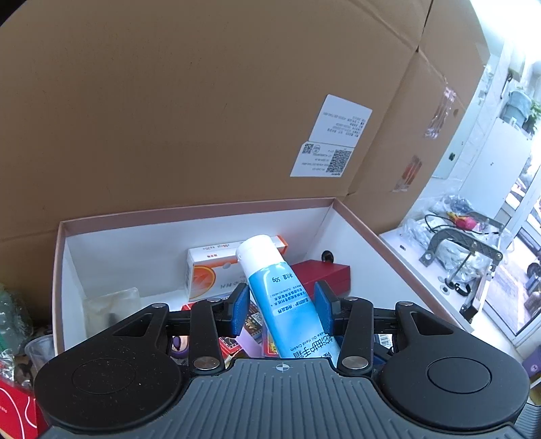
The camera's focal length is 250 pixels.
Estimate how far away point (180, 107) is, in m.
0.15
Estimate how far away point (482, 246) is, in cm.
38.9
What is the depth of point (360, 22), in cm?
15.7
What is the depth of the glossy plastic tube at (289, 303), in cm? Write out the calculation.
True size ≈ 3.0 cm
Opposite edges: (263, 319), (306, 293)
Size in pixels = √((306 - 263)² + (319 - 293)²) = 50 px
Depth = focal length × true size / size in pixels = 250 × 3.0 / 50 = 15.0 cm
